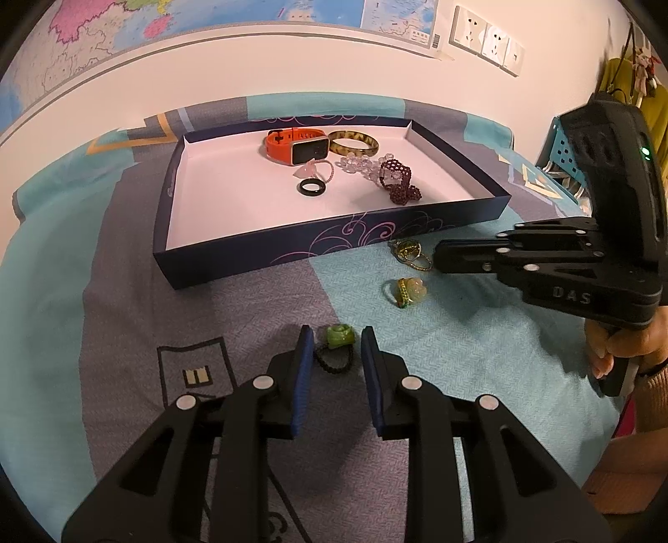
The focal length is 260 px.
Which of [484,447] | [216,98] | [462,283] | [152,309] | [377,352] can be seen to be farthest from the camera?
[216,98]

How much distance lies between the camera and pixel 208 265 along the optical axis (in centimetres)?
13.2

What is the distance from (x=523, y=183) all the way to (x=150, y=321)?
0.49 meters

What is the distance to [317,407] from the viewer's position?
0.351 ft

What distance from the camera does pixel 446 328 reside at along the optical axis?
14.3 cm

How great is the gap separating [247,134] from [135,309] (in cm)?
21.5

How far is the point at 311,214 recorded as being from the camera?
0.623ft

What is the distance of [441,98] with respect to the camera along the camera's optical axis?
15.03 inches

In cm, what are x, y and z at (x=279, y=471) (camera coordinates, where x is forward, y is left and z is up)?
(8.4, 2.5, -8.8)

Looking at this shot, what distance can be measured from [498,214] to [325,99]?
0.909ft

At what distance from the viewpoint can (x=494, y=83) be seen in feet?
1.23

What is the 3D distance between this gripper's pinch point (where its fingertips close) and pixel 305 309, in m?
0.02

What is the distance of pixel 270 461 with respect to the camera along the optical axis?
87 mm

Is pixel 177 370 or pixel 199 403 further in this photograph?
pixel 177 370

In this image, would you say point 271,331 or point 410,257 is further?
point 410,257

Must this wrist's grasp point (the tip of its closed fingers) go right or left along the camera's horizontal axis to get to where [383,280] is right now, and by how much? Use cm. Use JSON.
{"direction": "right", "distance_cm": 3.0}

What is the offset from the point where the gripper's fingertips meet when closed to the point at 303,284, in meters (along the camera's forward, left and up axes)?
(0.021, 0.019, 0.026)

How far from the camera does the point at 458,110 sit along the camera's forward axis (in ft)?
1.35

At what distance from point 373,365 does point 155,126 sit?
361mm

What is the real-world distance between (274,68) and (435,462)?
0.40m

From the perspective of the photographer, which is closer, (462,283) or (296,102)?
(462,283)

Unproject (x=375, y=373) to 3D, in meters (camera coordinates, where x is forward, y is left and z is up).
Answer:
(0.084, -0.014, -0.036)

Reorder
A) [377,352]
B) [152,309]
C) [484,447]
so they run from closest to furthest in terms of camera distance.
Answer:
[484,447] < [377,352] < [152,309]

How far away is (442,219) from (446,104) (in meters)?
0.38

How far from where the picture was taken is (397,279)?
0.533 feet

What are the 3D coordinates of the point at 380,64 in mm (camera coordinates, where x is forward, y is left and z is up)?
(303, -70, 322)

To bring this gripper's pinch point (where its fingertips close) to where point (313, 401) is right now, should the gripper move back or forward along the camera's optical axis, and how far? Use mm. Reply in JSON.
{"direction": "back", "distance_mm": 22}
